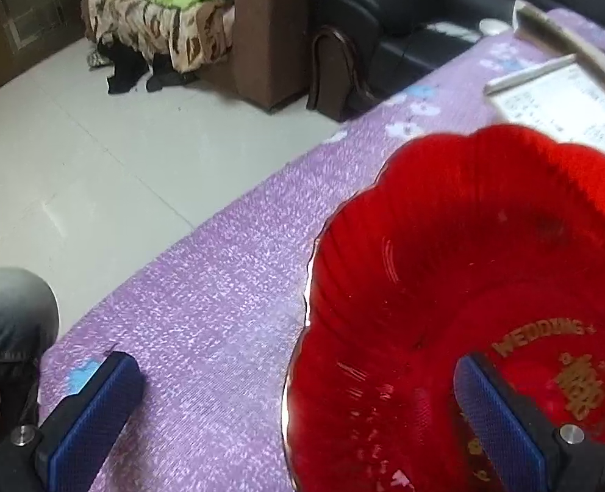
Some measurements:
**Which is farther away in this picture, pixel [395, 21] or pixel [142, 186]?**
Pixel [142, 186].

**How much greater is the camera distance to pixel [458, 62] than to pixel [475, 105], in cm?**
Around 4.3 cm.

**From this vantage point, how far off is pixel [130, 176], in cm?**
Around 123.3 cm.

